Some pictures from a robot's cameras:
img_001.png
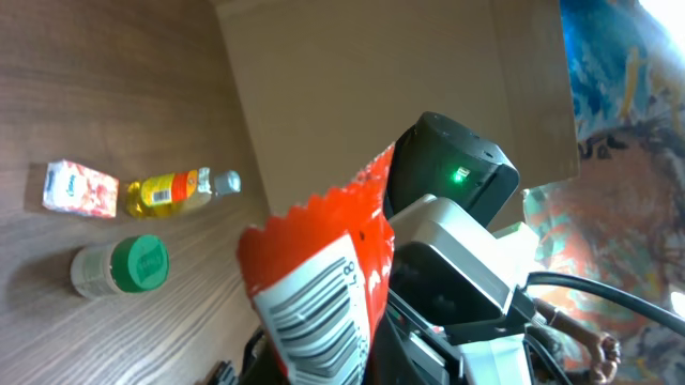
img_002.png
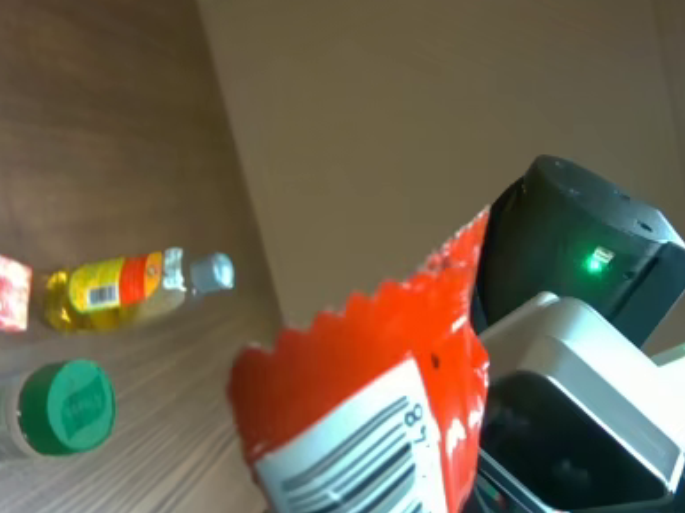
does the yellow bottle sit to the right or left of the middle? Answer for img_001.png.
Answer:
Left
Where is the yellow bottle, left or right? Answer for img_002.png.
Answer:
Left
